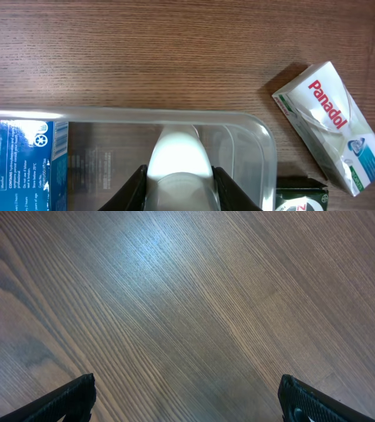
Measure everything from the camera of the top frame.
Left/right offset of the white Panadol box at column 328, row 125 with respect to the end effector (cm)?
right 12.5
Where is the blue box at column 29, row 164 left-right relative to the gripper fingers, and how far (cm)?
left 11.2
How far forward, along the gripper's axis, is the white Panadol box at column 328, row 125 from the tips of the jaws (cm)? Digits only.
7.2
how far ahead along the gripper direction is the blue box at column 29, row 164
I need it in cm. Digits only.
3.2
